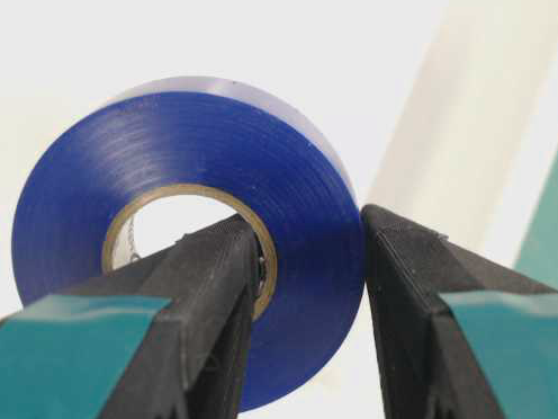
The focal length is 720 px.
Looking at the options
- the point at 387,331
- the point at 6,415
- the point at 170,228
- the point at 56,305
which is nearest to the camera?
the point at 6,415

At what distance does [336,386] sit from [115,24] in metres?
0.14

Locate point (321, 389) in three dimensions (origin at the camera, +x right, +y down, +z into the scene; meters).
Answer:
(0.014, 0.059, 0.235)

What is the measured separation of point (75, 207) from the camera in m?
0.14

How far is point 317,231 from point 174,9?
0.12m

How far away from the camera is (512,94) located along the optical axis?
0.21 meters

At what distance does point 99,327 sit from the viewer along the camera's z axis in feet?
0.31

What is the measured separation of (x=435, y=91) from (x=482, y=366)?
0.16 m

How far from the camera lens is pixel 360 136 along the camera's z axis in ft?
0.79

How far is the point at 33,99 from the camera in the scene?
0.23 meters

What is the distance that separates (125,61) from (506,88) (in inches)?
4.79

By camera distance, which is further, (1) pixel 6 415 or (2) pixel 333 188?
(2) pixel 333 188

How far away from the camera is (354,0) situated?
0.788ft

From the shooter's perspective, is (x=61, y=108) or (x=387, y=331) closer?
(x=387, y=331)

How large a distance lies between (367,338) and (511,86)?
9.1 cm

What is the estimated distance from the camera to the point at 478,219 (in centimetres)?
20.6

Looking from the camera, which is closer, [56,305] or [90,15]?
[56,305]

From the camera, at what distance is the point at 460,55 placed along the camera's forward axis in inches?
9.45

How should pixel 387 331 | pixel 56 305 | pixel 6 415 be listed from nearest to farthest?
1. pixel 6 415
2. pixel 56 305
3. pixel 387 331

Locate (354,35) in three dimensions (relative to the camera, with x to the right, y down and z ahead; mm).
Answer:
(26, -59, 240)

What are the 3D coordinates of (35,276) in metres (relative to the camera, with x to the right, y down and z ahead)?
(-0.049, 0.013, 0.145)

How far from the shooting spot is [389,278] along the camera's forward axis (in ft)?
0.41

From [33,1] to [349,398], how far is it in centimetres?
16.2
